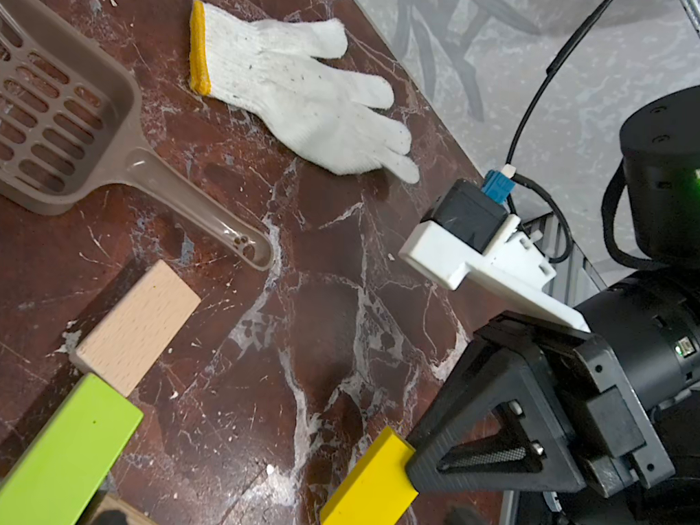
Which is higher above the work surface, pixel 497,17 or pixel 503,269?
pixel 503,269
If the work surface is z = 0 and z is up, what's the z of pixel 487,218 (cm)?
11.7cm
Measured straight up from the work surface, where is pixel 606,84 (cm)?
11.6cm
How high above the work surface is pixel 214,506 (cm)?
0.0cm
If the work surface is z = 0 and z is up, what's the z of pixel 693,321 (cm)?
16.6cm
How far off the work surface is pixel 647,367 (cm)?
14.7cm
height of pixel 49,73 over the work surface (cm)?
0.0cm
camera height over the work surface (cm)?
22.4cm
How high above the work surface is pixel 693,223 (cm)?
18.3cm
